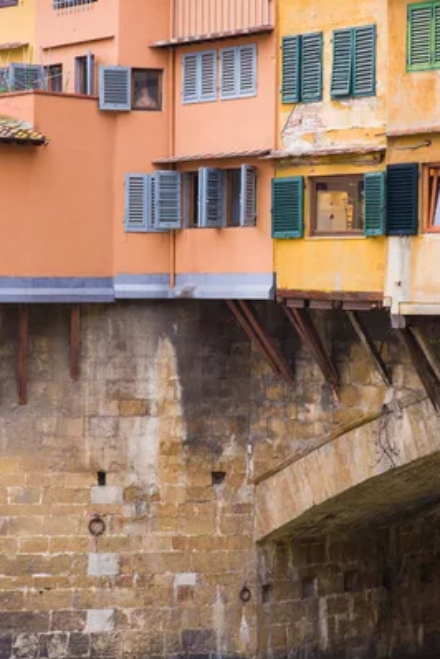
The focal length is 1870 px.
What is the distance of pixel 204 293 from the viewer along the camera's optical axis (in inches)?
871

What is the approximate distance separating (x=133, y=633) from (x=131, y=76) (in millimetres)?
6693

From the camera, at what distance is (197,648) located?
22738 millimetres

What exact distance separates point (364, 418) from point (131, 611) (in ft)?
12.3

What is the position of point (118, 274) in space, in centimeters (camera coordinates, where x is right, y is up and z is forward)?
(-123, 67, 2257)

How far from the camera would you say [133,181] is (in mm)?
22557

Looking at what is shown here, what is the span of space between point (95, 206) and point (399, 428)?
4574mm

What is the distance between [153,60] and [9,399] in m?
4.48

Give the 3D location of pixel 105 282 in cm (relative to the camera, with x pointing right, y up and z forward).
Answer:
(-138, 57, 2254)

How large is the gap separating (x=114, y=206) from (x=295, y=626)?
565 centimetres

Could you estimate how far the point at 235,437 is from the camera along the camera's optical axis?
2290 centimetres

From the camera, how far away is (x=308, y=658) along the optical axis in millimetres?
23491

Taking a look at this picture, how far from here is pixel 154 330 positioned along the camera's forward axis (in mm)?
22762

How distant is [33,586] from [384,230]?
6.39 m

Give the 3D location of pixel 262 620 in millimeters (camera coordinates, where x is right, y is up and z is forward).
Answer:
(513, -3531, 22882)

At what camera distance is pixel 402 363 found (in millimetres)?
21063

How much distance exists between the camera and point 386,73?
1993 centimetres

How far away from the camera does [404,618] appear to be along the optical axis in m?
24.8
